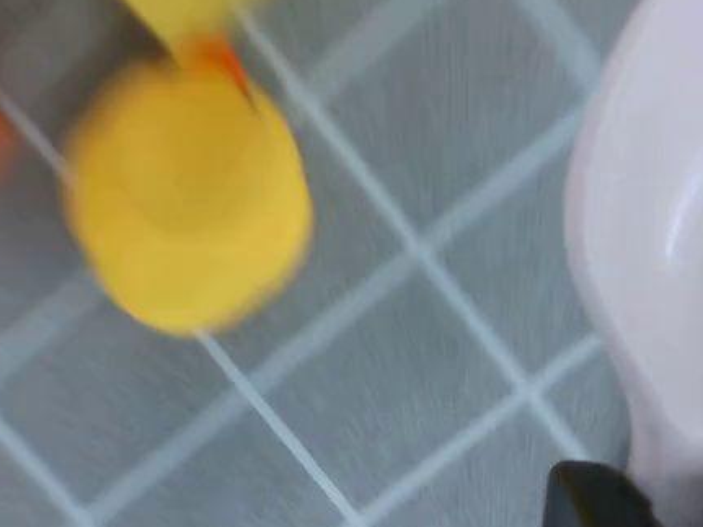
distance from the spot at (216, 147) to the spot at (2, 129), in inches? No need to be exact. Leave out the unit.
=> 2
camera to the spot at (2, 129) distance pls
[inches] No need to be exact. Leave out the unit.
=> 8
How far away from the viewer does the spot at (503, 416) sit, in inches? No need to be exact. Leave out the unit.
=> 9
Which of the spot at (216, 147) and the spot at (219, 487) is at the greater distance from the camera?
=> spot at (219, 487)
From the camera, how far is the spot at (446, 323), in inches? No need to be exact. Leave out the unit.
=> 9
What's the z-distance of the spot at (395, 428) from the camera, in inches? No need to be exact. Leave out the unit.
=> 9
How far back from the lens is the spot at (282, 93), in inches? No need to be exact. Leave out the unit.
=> 8
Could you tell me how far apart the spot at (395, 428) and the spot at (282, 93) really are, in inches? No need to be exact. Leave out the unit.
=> 3
